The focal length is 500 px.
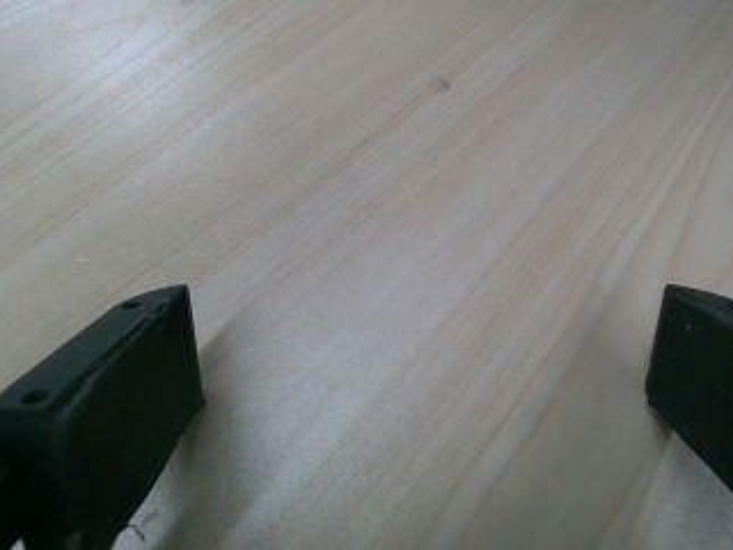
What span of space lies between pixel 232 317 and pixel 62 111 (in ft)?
0.27

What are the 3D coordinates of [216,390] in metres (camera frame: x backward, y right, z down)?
(-0.104, -0.031, 0.024)

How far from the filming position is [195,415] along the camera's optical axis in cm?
10.1

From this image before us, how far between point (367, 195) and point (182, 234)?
0.05 metres

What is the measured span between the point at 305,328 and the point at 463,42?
100mm

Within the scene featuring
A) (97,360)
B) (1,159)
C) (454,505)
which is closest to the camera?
(97,360)

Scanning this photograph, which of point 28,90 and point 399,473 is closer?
point 399,473

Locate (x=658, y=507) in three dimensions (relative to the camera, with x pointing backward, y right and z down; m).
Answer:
(-0.089, 0.053, 0.042)

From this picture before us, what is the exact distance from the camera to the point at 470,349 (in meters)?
0.11

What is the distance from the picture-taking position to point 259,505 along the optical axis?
9.3 cm

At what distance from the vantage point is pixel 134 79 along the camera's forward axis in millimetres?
145

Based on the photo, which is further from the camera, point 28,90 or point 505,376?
point 28,90

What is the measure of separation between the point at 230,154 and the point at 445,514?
3.94 inches

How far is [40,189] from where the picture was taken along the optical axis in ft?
0.42

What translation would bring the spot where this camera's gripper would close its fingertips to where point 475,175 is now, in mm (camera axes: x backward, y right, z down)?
(-14, 17, -33)

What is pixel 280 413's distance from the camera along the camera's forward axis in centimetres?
10.1

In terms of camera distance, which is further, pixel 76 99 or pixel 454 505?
pixel 76 99

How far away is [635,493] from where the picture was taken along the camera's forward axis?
0.09 meters

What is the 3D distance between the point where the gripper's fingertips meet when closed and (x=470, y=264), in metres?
0.02

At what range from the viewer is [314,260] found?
0.385 feet

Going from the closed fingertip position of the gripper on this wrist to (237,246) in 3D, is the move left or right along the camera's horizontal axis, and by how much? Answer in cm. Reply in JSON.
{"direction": "left", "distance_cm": 4.2}

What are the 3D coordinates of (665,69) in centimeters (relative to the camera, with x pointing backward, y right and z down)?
(-14.2, 8.7, -6.0)

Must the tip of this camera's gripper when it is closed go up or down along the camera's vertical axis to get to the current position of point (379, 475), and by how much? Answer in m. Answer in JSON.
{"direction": "down", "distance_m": 0.031}

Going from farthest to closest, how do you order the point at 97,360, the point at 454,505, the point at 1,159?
1. the point at 1,159
2. the point at 454,505
3. the point at 97,360

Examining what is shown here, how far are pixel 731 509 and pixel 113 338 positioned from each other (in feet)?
0.35

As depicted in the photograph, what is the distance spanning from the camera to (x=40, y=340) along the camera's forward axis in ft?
0.36

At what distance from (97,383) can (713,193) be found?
139mm
